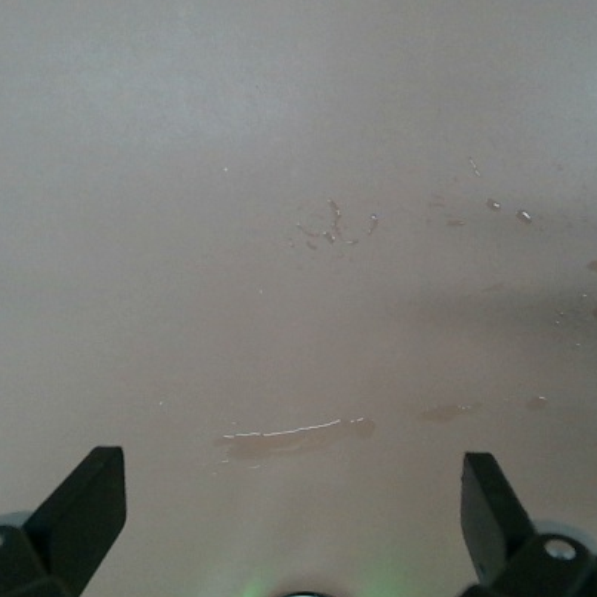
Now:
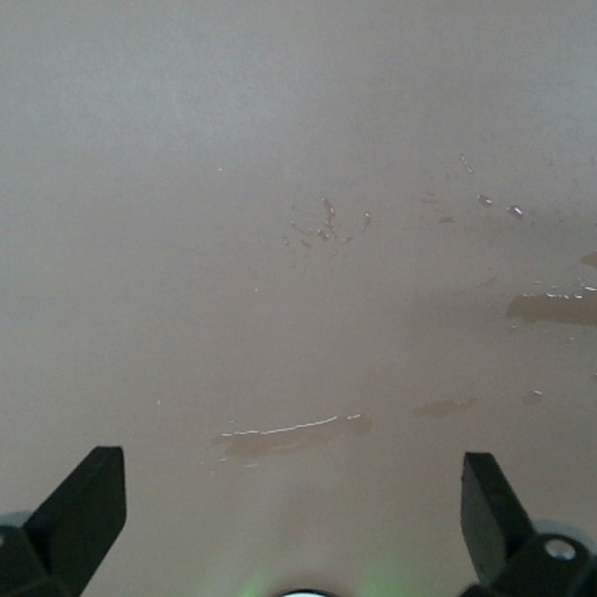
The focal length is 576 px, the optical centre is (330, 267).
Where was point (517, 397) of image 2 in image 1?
[522, 403]
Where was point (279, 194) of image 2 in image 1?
[285, 195]
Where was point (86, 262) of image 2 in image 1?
[89, 261]
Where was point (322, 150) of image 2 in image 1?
[329, 151]
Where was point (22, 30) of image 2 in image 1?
[27, 25]
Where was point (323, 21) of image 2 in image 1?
[332, 21]
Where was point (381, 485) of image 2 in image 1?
[383, 488]
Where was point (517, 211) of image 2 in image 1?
[525, 215]
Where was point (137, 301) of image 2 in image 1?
[140, 301]
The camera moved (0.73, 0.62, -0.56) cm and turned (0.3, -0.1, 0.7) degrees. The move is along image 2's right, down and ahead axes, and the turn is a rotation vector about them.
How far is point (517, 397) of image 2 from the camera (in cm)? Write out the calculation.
Match in image 1: (522, 403)
Lens distortion: small
Corrected for the turn = (522, 403) rotated by (-0.3, 0.1, -0.7) degrees = (525, 404)
Disparity in x = 525 - 517 = 8 px, too small to triangulate
Depth by eye: about 65.5 cm
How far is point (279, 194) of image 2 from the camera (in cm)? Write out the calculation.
Match in image 1: (285, 195)
Lens distortion: small
Corrected for the turn = (285, 195) rotated by (-0.3, 0.1, -0.7) degrees = (285, 199)
Disparity in x = 285 - 279 = 6 px, too small to triangulate
Depth by eye: about 62.0 cm
